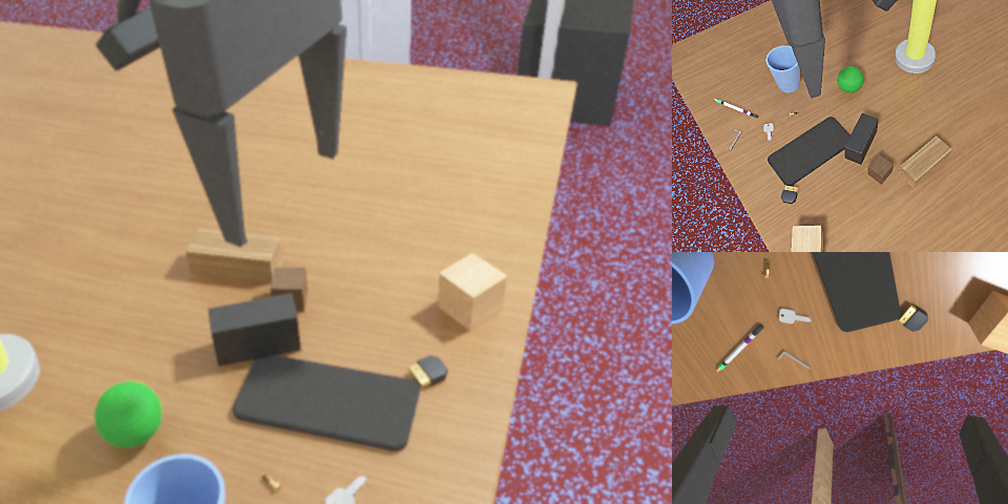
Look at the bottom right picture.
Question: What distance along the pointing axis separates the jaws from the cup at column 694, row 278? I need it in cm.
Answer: Roughly 15.7 centimetres ahead of the tips.

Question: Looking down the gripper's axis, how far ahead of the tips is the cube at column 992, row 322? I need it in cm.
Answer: Estimated 20.2 centimetres.

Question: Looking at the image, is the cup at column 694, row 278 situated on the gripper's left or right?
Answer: I'd say left.

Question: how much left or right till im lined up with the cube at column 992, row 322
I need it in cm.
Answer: It's 15.5 centimetres right.

